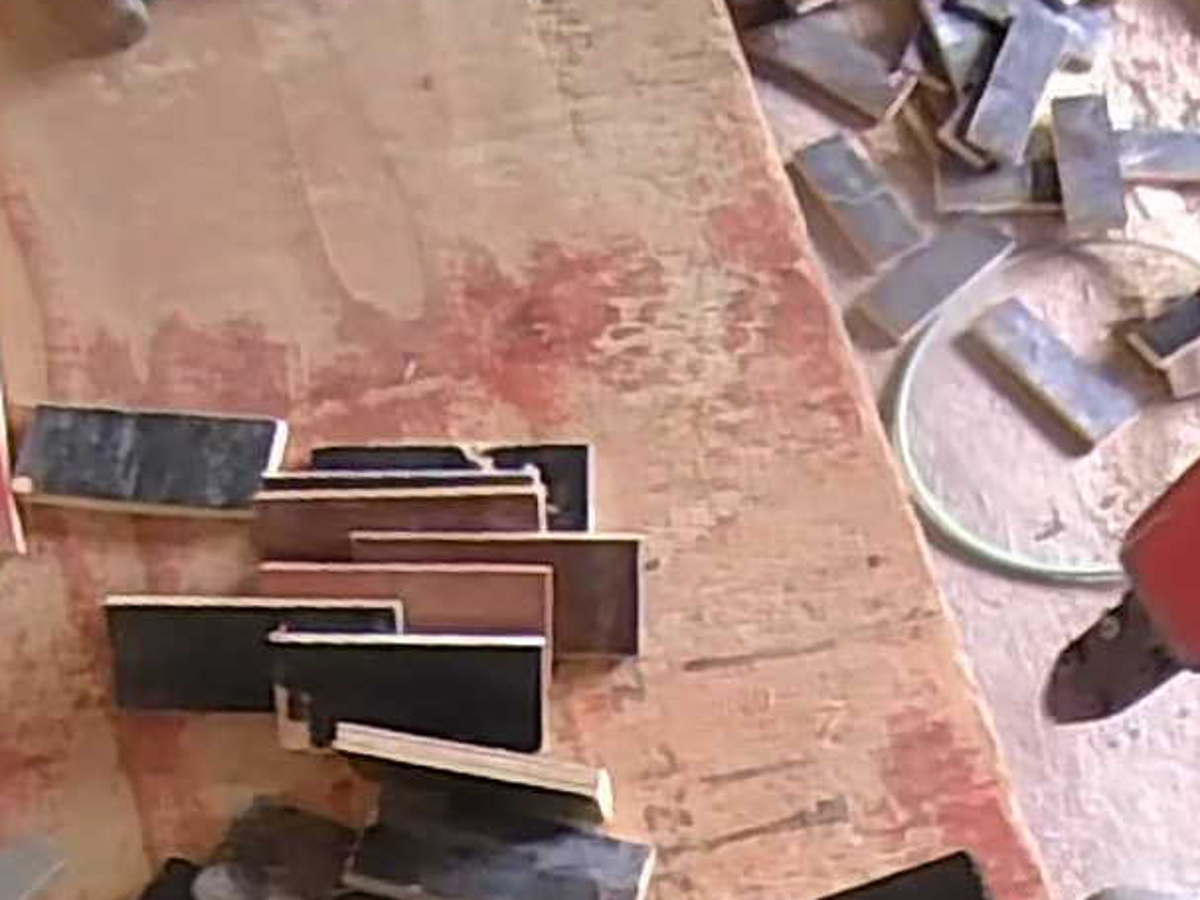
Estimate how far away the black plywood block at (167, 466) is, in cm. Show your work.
Edge pixels: (14, 454), (278, 469)
Actual size ≈ 14.9 cm
Size in the image = √((278 − 14)² + (469 − 454)²) = 264 px
Focal length ≈ 1480 px
Distance = focal length × actual size / size in the image = 1480 × 14.9 / 264 = 83.5 cm
